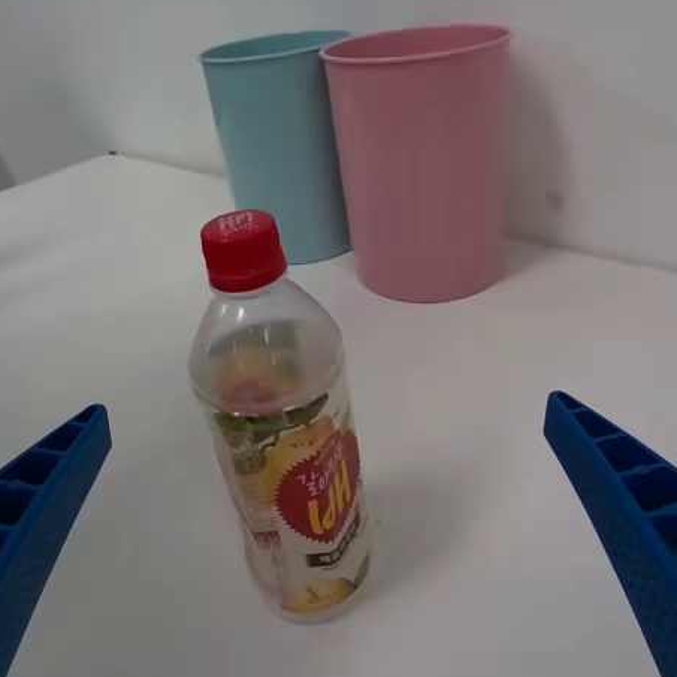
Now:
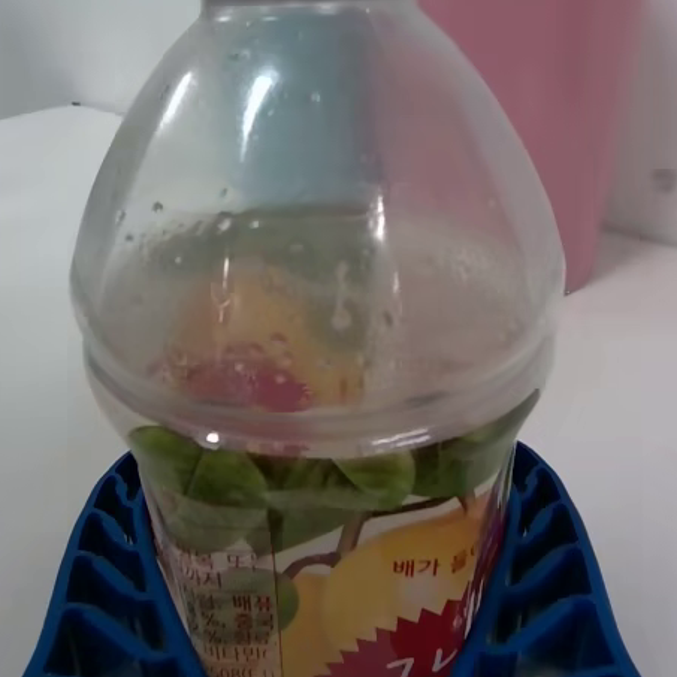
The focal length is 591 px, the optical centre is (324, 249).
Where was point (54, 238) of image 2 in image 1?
[113, 272]
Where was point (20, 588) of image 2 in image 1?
[129, 481]
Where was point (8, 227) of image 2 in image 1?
[77, 266]
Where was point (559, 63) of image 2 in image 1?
[443, 141]
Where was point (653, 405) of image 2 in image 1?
[515, 361]
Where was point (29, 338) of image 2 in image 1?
[108, 345]
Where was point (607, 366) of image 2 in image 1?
[492, 338]
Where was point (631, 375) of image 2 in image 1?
[507, 343]
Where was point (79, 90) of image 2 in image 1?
[114, 140]
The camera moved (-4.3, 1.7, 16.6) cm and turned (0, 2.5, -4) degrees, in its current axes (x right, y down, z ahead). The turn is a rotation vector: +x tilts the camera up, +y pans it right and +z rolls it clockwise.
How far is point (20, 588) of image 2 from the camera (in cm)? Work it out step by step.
Match in image 1: (129, 481)
Lens distortion: small
With the camera's turn undone = (129, 481) rotated by (0, -2.5, 4) degrees = (84, 469)
Disparity in y = 469 - 588 = -119 px
Pixels from centre = 469 - 249 = 220 px
Depth = (focal length * move down - pixels from centre * move ahead) / disparity = (591 * 1.7 - 220 * 16.6) / (-119) = (1004.7 - 3652) / (-119) = -2647.3 / (-119) = 22.2 cm
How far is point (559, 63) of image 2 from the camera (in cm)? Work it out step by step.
Match in image 1: (443, 141)
Lens distortion: small
With the camera's turn undone = (443, 141) rotated by (0, -2.5, 4) degrees = (424, 149)
Disparity in x = 424 - 559 = -135 px
Pixels from centre = 424 - 324 = 100 px
Depth = (focal length * move right - pixels from centre * move ahead) / disparity = (591 * (-4.3) - 100 * 16.6) / (-135) = (-2541.3 - 1660) / (-135) = -4201.3 / (-135) = 31.1 cm
